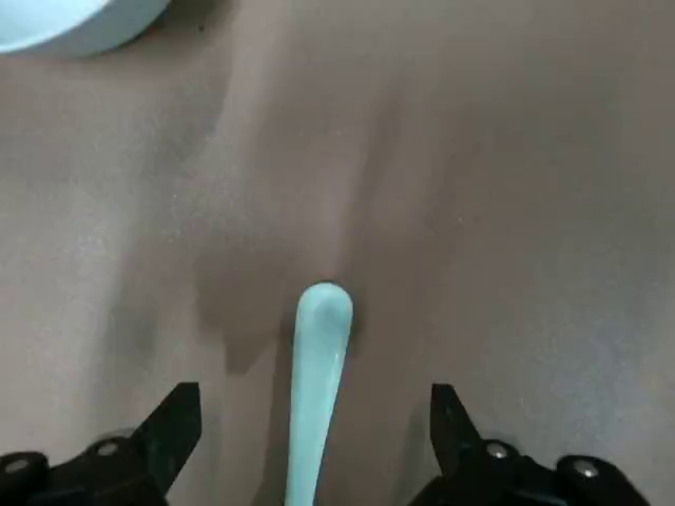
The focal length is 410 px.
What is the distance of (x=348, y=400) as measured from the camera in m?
0.175

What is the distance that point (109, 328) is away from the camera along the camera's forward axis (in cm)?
16.5

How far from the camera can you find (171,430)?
11.8cm

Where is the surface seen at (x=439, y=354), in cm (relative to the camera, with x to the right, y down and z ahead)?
(4.2, 4.0, 17.2)

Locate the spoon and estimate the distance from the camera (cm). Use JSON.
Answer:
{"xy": [317, 364], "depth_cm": 16.6}

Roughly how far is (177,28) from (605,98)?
0.161 meters

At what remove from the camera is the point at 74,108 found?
0.486ft

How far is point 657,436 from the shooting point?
0.184 m

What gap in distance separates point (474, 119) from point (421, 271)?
0.202 feet

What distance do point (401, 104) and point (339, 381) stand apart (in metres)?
0.113

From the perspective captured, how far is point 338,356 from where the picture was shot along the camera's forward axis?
16.7cm

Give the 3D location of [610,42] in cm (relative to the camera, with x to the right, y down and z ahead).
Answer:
(10.1, -8.0, 15.1)

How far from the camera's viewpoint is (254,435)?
176mm

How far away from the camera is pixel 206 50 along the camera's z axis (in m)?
0.146

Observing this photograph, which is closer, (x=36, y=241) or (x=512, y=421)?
(x=36, y=241)

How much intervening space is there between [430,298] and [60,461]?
17.4 centimetres
